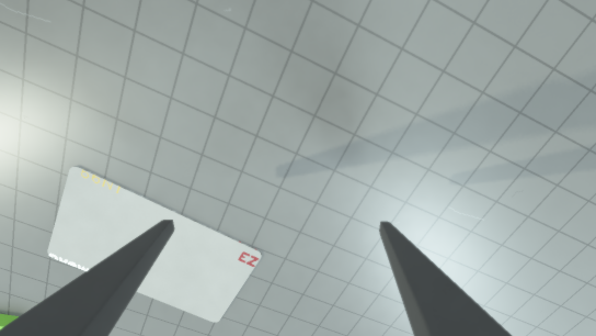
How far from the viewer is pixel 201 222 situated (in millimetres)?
131

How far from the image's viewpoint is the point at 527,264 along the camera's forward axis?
0.129 meters

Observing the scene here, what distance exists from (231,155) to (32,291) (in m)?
0.132

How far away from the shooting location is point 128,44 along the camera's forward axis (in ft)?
0.337

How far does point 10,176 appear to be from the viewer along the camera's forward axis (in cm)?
12.8

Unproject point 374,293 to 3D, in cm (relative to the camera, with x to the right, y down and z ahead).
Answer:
(3.7, 6.1, 14.2)

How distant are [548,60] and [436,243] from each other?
0.080 m

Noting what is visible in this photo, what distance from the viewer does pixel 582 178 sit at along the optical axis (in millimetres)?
110

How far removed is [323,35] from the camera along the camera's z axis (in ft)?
0.318

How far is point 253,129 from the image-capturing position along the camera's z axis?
0.112 meters

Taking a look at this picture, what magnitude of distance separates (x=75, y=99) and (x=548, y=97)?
170mm

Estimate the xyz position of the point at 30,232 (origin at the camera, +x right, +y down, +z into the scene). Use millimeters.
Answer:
(-120, 29, 140)

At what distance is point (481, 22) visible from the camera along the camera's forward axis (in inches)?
3.60

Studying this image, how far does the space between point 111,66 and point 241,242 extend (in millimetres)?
84

